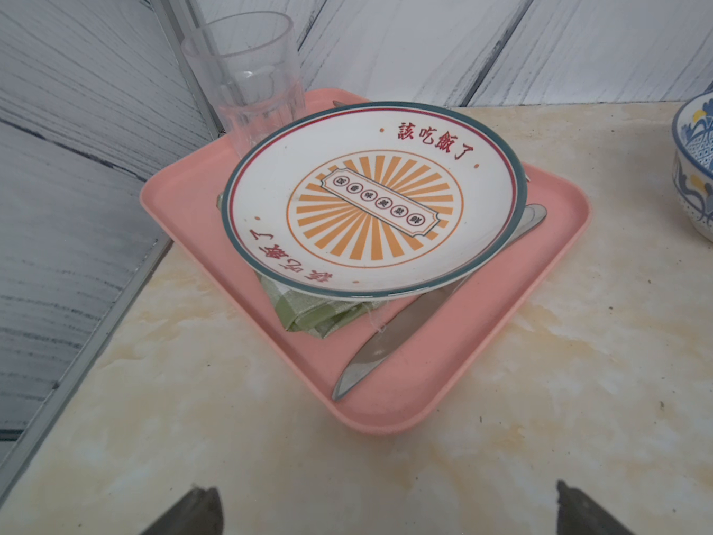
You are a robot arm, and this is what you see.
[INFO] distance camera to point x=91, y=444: 7 inches.
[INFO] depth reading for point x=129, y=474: 7 inches.
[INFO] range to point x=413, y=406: 7 inches.
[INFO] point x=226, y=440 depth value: 7 inches.
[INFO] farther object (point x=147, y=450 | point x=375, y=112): Point x=375, y=112.
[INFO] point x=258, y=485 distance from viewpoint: 6 inches.
